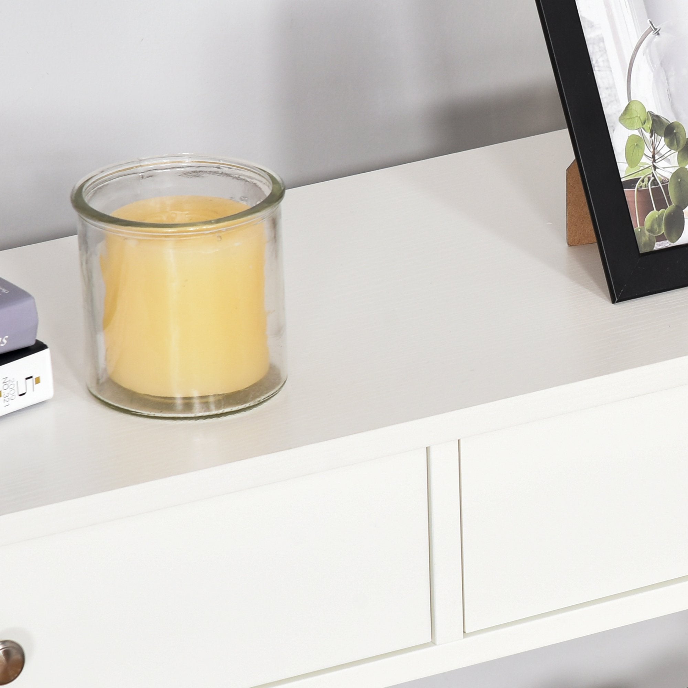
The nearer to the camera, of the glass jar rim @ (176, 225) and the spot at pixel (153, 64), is the glass jar rim @ (176, 225).
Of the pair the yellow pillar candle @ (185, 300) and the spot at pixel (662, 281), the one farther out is the spot at pixel (662, 281).
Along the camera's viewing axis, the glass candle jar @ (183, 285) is 68 cm out.
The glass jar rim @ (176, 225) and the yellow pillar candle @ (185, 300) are 4 cm apart.
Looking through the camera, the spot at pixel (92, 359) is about 72 cm away.
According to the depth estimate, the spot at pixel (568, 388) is 71 cm from the camera.
